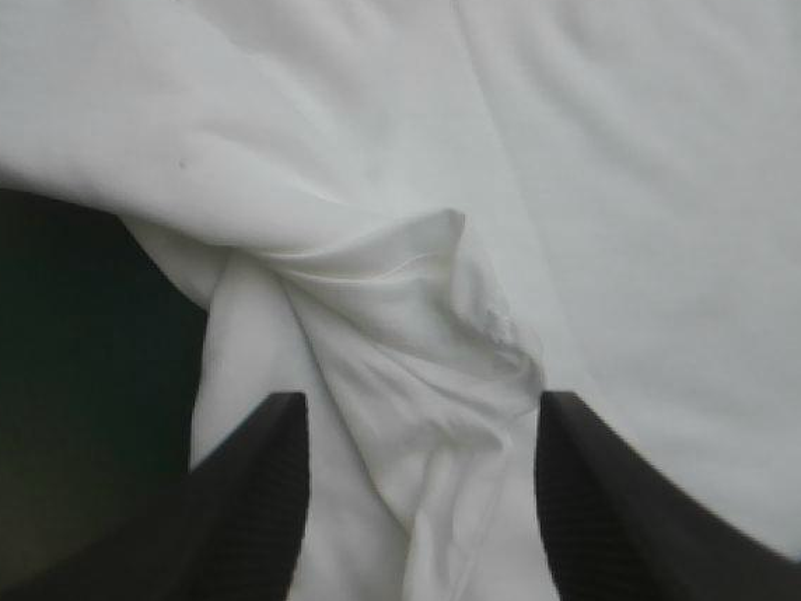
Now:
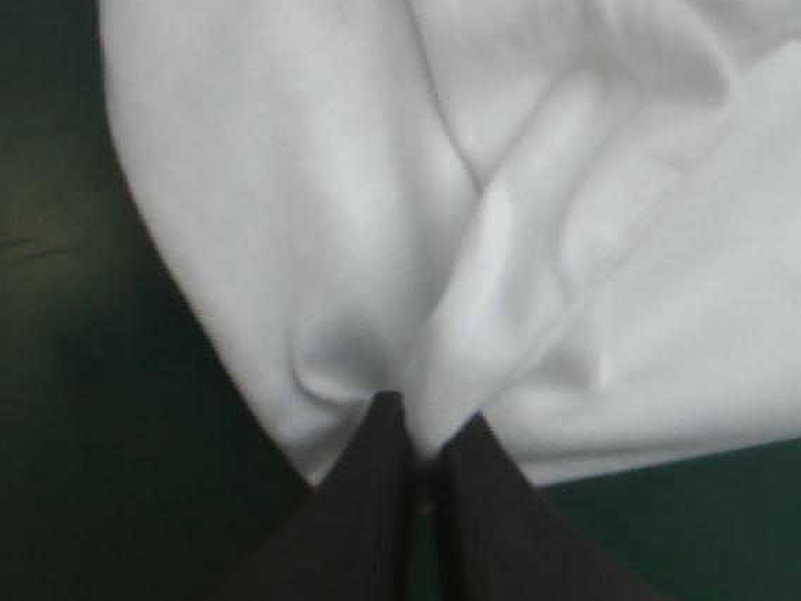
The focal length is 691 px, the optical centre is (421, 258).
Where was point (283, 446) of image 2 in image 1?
out of view
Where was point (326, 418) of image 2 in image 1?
out of view
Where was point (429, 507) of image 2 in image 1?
on the gripper
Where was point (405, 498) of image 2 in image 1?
on the gripper
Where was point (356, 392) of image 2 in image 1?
out of view
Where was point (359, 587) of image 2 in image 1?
on the gripper
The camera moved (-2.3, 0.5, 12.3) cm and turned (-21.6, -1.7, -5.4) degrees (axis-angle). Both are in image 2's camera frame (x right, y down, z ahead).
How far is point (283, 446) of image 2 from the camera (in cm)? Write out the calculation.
Same point in image 1: out of view, so can't triangulate
Depth by eye ≈ 12.1 cm
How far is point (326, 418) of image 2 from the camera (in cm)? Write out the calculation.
Same point in image 1: out of view, so can't triangulate
Depth by eye ≈ 12.0 cm
